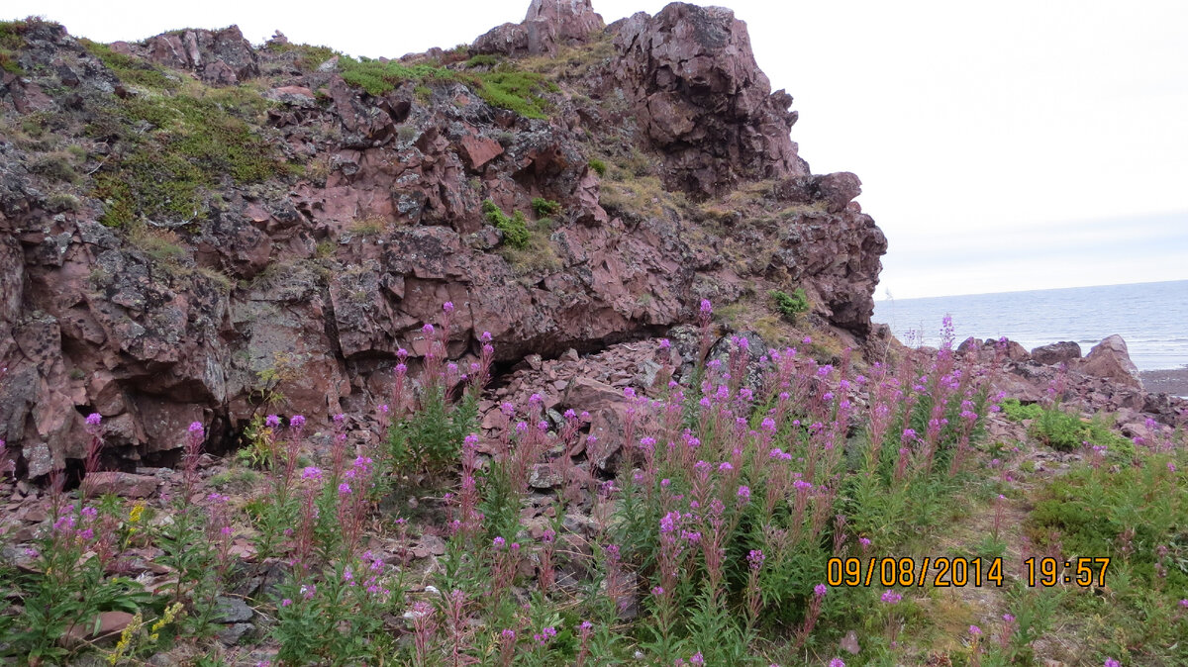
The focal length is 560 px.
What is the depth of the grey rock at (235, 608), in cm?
388.5
